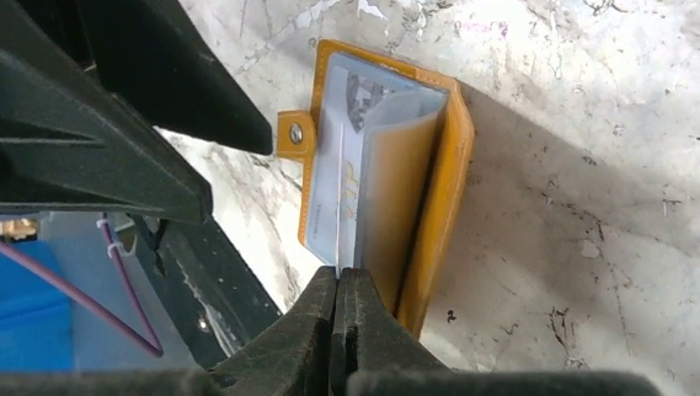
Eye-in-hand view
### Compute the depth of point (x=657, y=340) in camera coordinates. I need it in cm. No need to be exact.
15

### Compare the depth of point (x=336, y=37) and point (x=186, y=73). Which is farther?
point (x=336, y=37)

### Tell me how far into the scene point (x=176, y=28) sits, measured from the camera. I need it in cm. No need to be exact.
18

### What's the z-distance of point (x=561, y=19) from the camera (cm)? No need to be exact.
16

